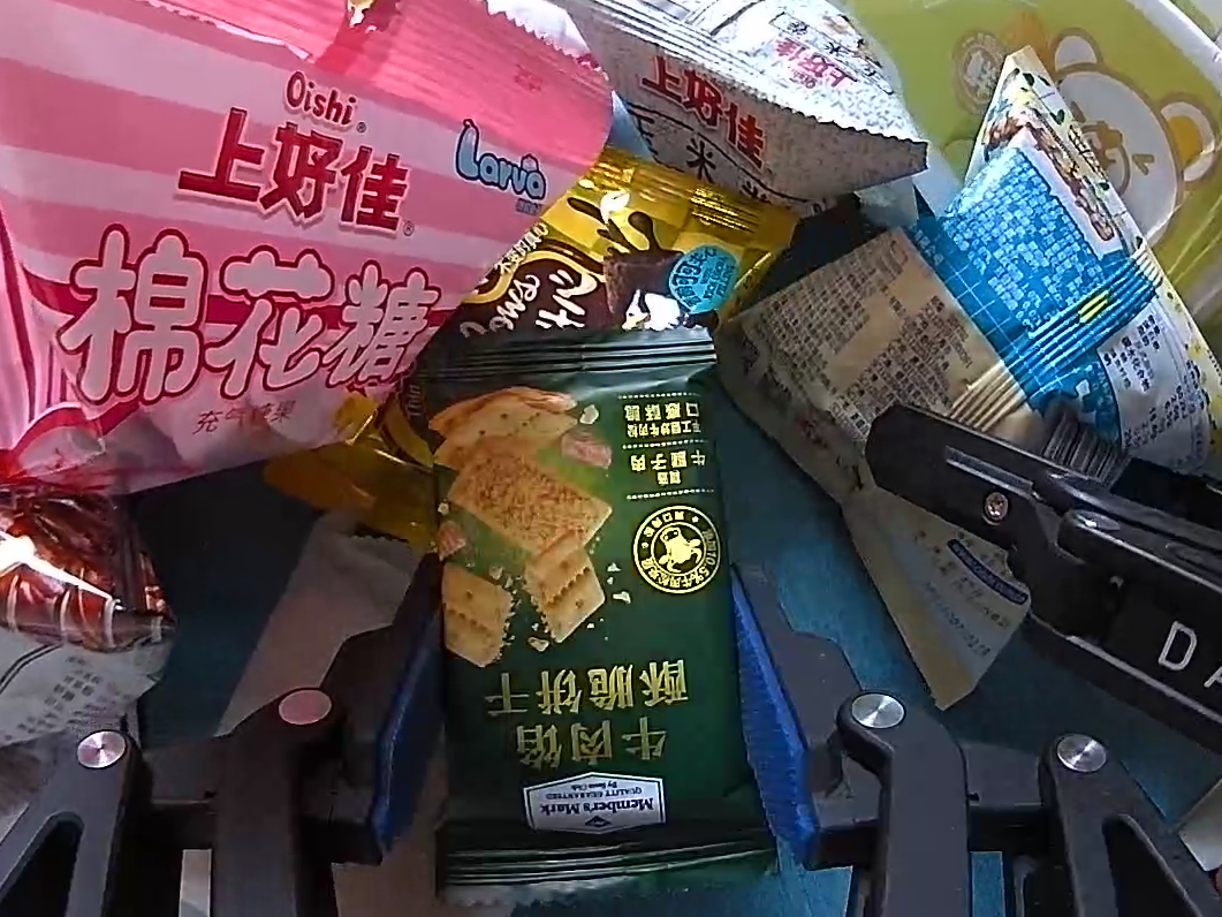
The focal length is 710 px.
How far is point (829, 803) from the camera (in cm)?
6.5
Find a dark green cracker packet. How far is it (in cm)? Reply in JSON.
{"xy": [597, 765], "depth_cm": 9.5}
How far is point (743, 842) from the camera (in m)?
0.091
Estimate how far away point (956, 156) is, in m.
0.207
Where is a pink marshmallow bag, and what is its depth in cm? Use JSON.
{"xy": [264, 145], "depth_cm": 7.3}
